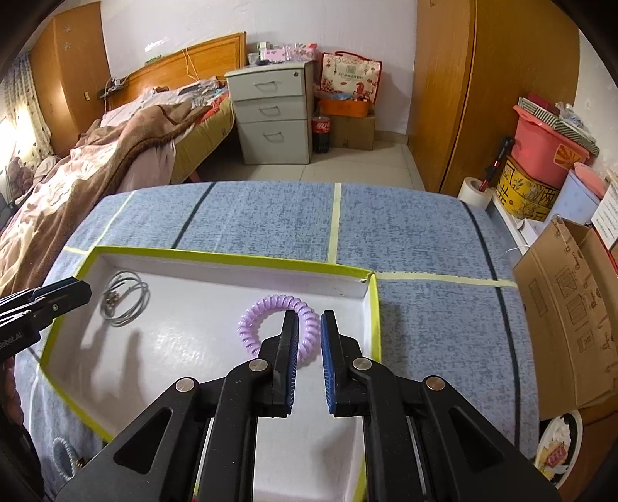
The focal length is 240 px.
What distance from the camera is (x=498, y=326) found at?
0.140 m

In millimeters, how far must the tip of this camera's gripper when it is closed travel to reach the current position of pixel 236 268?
70

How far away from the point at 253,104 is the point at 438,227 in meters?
1.138

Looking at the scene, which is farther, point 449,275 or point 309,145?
point 309,145

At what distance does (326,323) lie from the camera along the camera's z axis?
103mm

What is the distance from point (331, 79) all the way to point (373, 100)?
27.1cm

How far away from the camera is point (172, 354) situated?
14.3 cm

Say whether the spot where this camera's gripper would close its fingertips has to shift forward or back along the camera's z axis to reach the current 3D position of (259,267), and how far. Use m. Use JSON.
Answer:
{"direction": "forward", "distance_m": 0.031}

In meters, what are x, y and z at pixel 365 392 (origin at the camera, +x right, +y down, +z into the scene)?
(0.019, 0.043, 0.067)

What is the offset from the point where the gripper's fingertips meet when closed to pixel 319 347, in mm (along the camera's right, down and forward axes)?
(7, 20, 17)

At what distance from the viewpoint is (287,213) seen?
0.226 m

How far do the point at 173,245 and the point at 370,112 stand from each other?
142.1 centimetres

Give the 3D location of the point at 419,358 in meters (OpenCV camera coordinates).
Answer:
(0.075, 0.066, 0.137)

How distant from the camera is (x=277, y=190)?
0.824ft

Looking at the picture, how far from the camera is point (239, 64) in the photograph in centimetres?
105.5

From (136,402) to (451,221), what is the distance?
324mm

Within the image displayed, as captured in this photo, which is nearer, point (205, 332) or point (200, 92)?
point (205, 332)

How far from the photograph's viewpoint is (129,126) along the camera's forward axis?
1.942ft

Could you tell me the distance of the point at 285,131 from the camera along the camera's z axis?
3.617 ft

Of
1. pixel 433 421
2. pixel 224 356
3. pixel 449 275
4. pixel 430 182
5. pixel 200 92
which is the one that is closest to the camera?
pixel 433 421

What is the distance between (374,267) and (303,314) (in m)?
0.069

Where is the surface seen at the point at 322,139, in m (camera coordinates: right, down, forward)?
(0.086, -0.692, 1.249)

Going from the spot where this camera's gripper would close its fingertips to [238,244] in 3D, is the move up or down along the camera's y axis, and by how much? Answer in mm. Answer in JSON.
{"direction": "up", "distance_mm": 50}

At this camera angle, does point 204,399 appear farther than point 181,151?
No

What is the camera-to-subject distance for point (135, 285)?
0.595 ft

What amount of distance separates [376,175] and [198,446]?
4.246 feet

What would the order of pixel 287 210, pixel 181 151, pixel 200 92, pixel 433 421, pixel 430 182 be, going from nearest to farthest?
pixel 433 421 < pixel 287 210 < pixel 181 151 < pixel 430 182 < pixel 200 92
